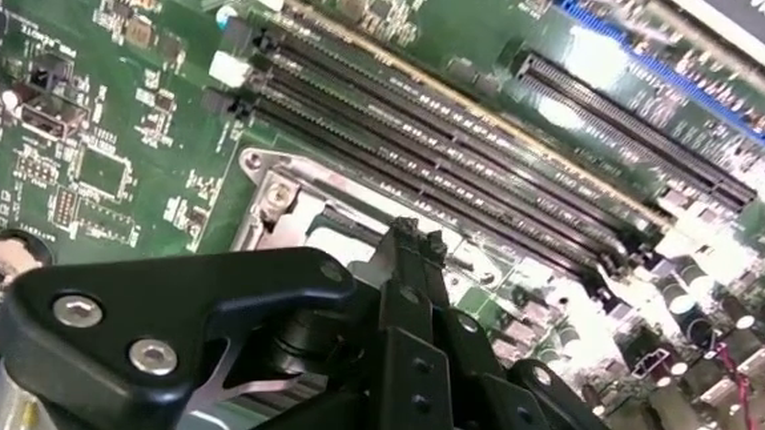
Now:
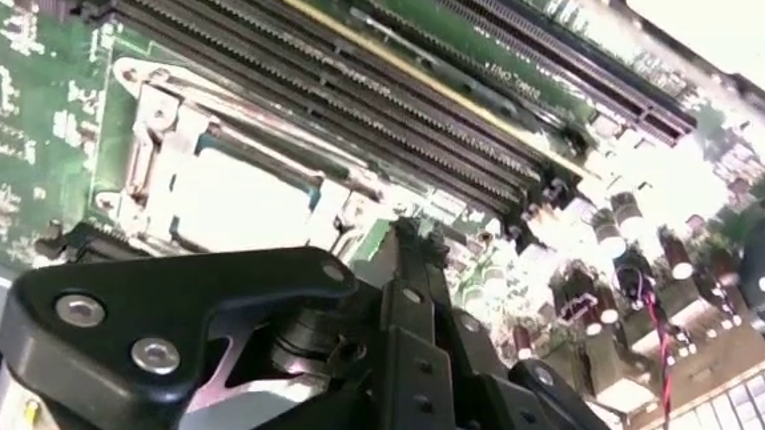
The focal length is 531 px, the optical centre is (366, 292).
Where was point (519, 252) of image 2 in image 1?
[607, 313]
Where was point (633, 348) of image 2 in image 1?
[702, 397]
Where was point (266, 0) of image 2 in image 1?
[396, 99]
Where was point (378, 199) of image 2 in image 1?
[471, 269]
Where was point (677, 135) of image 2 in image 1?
[743, 203]
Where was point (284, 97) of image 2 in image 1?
[399, 181]
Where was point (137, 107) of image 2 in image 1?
[256, 191]
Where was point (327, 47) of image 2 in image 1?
[445, 137]
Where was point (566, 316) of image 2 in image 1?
[638, 370]
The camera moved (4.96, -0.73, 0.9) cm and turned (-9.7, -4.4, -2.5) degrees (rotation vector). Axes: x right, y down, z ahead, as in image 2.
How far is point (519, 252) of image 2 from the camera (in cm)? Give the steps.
Match in image 1: (607, 313)
Lens distortion: small
Without the rotation = (607, 313) rotated by (9.7, 4.4, 2.5) degrees = (661, 234)
Parallax in x = 661 − 519 = 142 px
Pixels from centre = 661 − 366 = 295 px
Depth = (focal length × move right − pixels from centre × move ahead) ÷ parallax = (531 × 4.96 − 295 × 0.9) ÷ 142 = (2633.76 − 265.5) ÷ 142 = 2368.26 ÷ 142 = 16.7 cm
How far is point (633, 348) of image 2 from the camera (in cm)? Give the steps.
Match in image 1: (702, 397)
Lens distortion: small
Without the rotation = (702, 397) rotated by (9.7, 4.4, 2.5) degrees = (751, 325)
Parallax in x = 751 − 633 = 118 px
Pixels from centre = 751 − 366 = 385 px
Depth = (focal length × move right − pixels from centre × move ahead) ÷ parallax = (531 × 4.96 − 385 × 0.9) ÷ 118 = (2633.76 − 346.5) ÷ 118 = 2287.26 ÷ 118 = 19.4 cm
